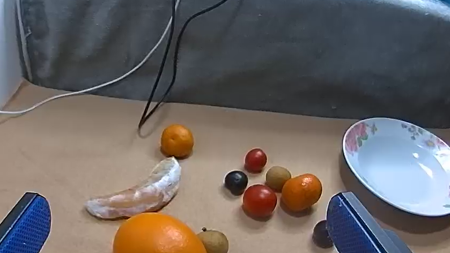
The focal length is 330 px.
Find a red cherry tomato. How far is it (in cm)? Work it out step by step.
Location: (259, 200)
Edge pixels: (250, 218), (267, 186)
Apparent size = sqrt((267 - 250)**2 + (218 - 186)**2) = 36 px
Physical size ~ 3.4 cm
Distance from the camera = focal length * physical size / apparent size = 330 * 3.4 / 36 = 31.2 cm
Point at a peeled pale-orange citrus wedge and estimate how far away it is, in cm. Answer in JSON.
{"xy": [137, 193], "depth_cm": 28.9}
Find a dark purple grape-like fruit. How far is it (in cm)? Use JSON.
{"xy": [236, 181], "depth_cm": 32.0}
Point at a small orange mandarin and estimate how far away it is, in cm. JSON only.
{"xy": [301, 192], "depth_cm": 28.9}
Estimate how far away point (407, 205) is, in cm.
29.1
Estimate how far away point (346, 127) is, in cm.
43.2
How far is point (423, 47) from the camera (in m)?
0.377
